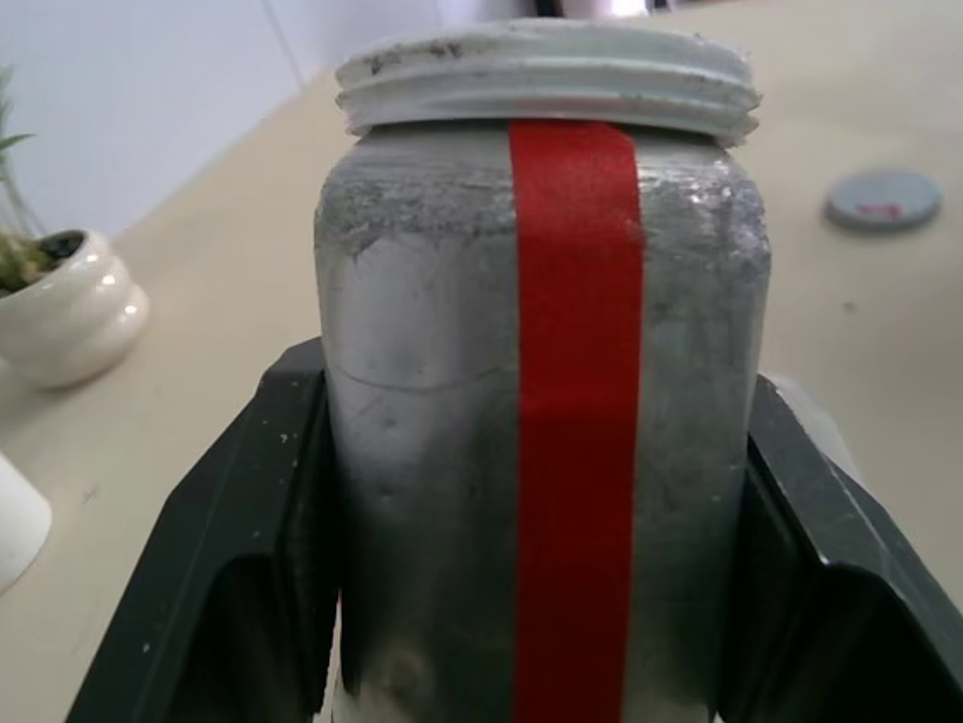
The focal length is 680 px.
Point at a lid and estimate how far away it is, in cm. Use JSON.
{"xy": [524, 69], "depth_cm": 5.9}
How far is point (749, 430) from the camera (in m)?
0.07
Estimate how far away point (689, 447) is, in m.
0.06
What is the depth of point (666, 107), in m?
0.06
